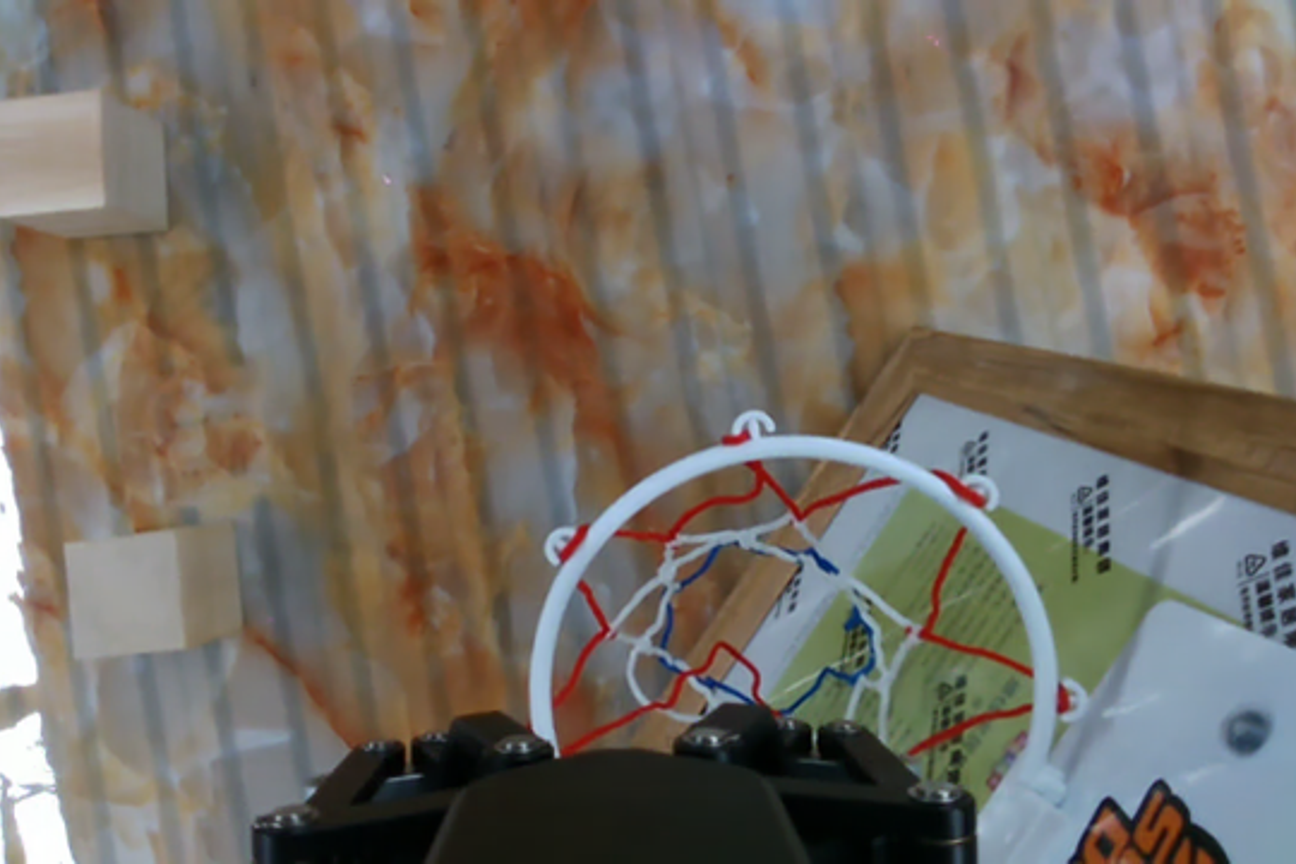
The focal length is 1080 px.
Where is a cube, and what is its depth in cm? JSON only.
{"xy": [80, 188], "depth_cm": 53.5}
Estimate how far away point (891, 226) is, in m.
0.548
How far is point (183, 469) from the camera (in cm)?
59.6
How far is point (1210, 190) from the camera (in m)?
0.530
